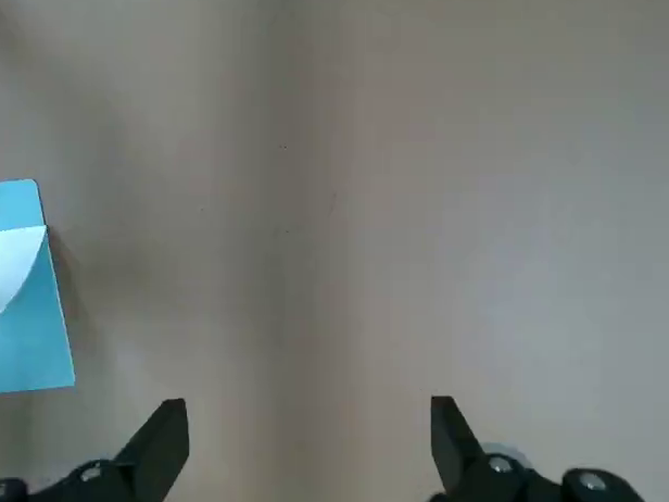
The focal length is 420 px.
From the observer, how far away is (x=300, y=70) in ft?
1.861

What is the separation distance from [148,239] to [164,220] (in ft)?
0.123

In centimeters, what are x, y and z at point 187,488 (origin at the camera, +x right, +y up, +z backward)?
(-22.9, -36.9, -64.8)

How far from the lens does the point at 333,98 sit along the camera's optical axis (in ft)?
1.876

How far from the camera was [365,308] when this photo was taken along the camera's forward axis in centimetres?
60.9

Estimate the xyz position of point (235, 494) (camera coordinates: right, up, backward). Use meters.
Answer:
(-0.155, -0.380, -0.649)

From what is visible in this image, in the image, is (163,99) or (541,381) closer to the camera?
(163,99)

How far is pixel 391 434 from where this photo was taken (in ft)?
2.080

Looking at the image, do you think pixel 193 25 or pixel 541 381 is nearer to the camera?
pixel 193 25

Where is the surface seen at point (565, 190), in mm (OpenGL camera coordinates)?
(322, 84, -583)

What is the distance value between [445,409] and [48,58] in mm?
685

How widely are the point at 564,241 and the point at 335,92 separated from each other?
0.383m

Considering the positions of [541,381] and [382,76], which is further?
[541,381]

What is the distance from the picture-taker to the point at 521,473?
3.79 inches

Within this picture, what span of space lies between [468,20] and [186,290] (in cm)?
53.8

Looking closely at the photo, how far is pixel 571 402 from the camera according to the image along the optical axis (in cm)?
62.4

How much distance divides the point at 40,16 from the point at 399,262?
587 millimetres

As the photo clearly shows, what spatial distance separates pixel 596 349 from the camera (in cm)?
61.3

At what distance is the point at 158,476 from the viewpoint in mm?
115

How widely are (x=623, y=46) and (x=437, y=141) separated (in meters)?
0.275

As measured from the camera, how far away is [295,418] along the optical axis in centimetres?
63.3
